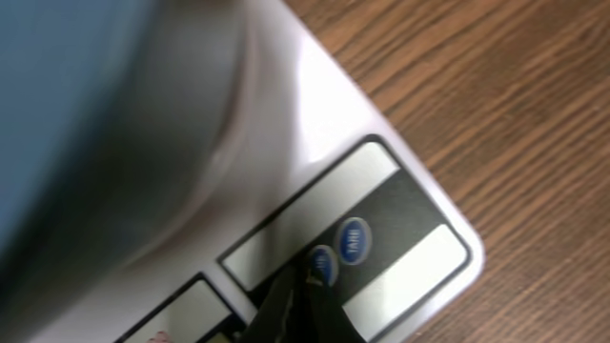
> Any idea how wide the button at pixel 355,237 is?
1 centimeter
